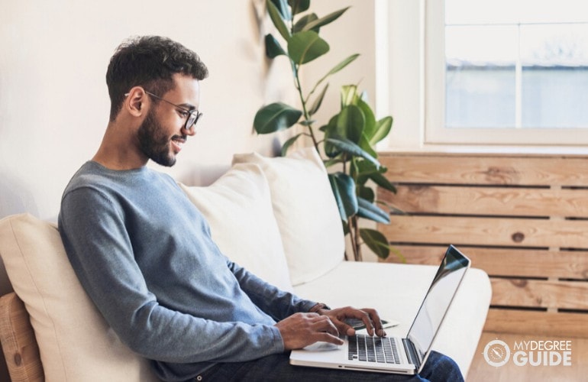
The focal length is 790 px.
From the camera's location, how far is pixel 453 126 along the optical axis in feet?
11.7

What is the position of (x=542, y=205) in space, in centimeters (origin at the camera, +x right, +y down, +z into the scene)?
(98, 6, 311)

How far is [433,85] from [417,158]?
49 centimetres

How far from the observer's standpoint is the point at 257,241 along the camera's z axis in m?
2.10

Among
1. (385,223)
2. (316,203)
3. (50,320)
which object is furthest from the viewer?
(385,223)

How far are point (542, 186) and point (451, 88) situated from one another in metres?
0.69

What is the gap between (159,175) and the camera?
5.45 ft

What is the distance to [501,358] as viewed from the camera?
118 inches

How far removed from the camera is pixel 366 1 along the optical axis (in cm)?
322

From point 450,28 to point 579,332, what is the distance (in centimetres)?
141

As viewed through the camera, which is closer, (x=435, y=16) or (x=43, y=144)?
(x=43, y=144)

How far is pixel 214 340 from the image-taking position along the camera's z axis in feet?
4.81

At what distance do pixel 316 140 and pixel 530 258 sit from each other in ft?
3.30

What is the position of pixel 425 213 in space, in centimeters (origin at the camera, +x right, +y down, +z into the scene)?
(54, 9, 325)

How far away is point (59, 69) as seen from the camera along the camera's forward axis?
1635 mm

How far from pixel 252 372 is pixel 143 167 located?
45cm

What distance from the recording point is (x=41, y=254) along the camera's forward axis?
136 cm

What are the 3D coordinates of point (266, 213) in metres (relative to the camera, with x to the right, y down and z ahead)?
(-0.08, 0.06, 2.24)

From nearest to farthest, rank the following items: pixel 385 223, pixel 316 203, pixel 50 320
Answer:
pixel 50 320 → pixel 316 203 → pixel 385 223

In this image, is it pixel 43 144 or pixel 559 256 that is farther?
pixel 559 256

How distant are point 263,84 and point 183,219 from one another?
140 centimetres

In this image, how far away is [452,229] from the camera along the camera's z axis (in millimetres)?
3221

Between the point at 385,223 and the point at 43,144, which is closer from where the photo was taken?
the point at 43,144
